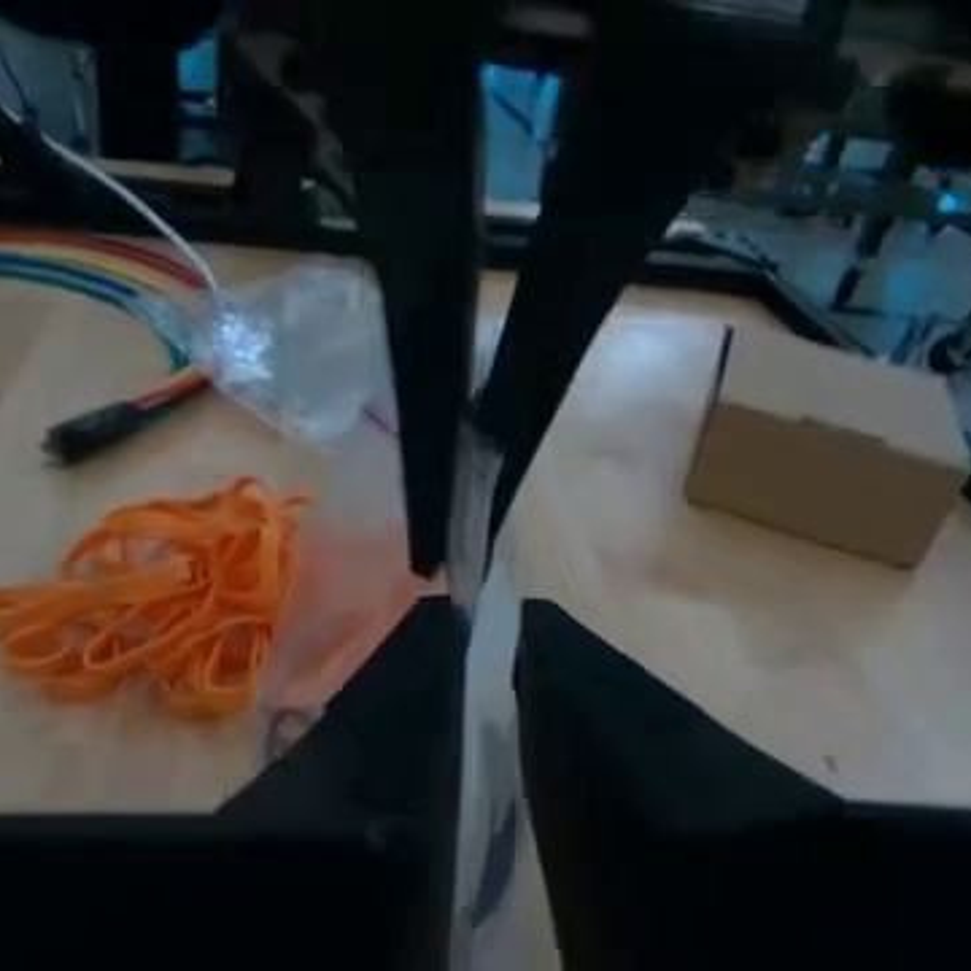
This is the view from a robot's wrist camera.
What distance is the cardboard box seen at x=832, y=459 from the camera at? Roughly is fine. Around 37 cm.
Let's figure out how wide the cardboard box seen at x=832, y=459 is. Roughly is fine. 10 cm or so.
